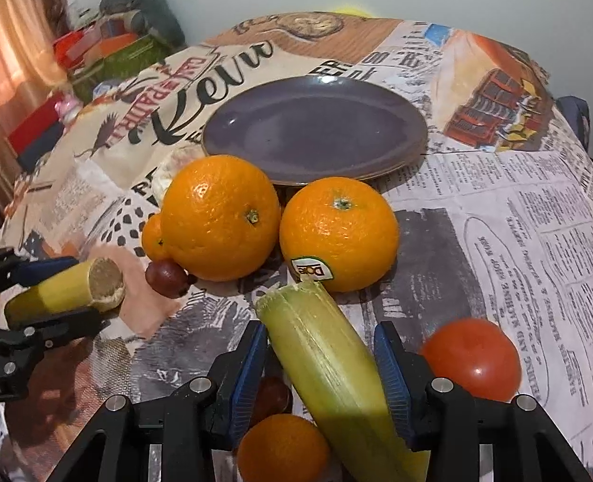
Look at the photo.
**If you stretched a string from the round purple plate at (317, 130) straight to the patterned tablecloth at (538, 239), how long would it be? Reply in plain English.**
It's about 19.9 cm.

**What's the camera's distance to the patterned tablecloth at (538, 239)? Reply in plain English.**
Depth: 15.4 cm.

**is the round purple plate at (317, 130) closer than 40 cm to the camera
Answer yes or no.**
Yes

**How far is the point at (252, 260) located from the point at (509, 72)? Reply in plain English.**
Close to 47.1 cm.

